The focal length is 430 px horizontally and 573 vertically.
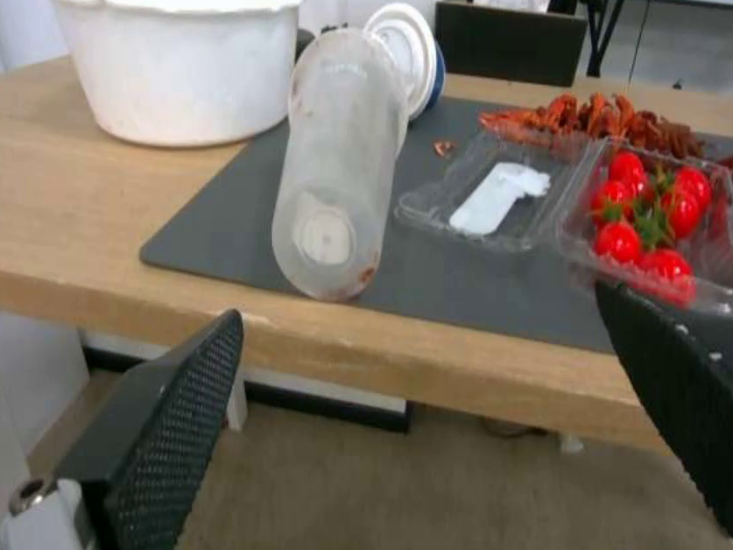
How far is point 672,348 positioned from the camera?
0.280 ft

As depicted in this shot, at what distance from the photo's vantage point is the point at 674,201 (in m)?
0.298

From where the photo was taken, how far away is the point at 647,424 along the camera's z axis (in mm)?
201

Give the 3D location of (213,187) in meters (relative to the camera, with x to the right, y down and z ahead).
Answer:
(-0.121, -0.052, 0.341)

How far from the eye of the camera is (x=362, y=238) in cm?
22.7

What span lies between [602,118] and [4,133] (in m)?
0.573

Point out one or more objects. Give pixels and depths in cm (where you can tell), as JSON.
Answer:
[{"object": "clear hinged tray", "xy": [574, 206]}, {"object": "dark grey mat", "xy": [451, 276], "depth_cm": 26.7}, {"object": "clear plastic cup", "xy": [333, 162]}, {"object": "large white bowl", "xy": [180, 52], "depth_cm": 34.9}]

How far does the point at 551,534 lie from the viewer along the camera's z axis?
1043mm

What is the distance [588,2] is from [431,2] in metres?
1.628

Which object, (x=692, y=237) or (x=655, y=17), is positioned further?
(x=655, y=17)

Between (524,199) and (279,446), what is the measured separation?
989 millimetres

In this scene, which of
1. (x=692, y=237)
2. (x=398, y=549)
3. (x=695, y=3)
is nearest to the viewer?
(x=692, y=237)

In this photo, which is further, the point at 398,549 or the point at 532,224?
the point at 398,549

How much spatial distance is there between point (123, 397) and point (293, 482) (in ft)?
3.584

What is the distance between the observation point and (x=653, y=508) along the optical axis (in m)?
1.114

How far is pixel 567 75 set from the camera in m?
0.681

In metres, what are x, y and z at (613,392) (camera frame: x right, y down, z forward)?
(0.121, 0.043, 0.205)

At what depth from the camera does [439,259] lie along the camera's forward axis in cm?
27.9
